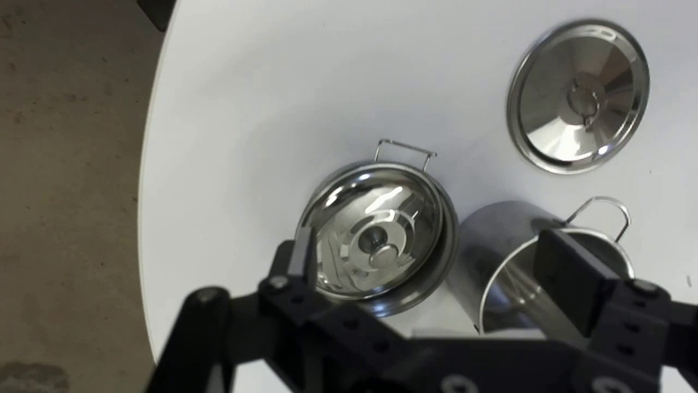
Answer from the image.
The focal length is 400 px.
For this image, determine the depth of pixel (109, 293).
1.074 m.
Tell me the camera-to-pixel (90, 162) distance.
0.967 m.
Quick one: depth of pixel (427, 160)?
0.276 m.
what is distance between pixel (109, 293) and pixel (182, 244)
0.986 m.
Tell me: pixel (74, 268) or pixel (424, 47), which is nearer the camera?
Pixel (424, 47).
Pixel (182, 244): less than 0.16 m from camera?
No.
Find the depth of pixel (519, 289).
0.309 m.
